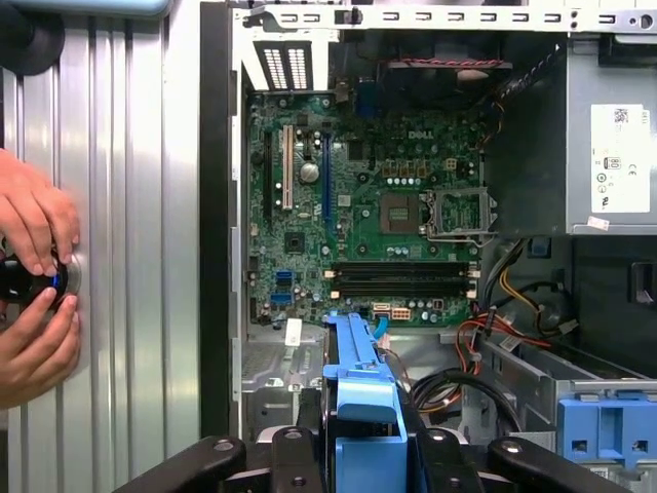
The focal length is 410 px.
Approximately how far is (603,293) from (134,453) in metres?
0.52

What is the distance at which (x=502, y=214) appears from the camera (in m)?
0.40

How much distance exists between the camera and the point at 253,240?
428 mm

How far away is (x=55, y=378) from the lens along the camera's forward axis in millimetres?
425

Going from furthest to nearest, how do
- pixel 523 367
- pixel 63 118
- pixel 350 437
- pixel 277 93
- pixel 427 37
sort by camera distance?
pixel 63 118
pixel 277 93
pixel 523 367
pixel 427 37
pixel 350 437

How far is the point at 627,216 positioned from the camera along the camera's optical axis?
290 millimetres

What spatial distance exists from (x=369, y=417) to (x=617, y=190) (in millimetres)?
279

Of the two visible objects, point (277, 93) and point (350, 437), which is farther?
point (277, 93)

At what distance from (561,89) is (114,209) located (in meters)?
0.44

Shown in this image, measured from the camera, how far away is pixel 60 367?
1.378 feet

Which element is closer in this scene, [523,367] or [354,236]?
[523,367]

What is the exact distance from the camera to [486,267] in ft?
1.45

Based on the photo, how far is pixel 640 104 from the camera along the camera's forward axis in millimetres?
289

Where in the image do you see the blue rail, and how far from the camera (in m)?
(353,375), 0.132 m

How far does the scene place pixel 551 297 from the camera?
44.2 centimetres

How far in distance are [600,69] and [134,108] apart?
1.428 feet

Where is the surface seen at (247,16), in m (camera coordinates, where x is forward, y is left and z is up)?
(0.279, 0.056, 0.163)

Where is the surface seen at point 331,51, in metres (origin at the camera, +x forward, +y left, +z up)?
(0.336, -0.002, 0.166)
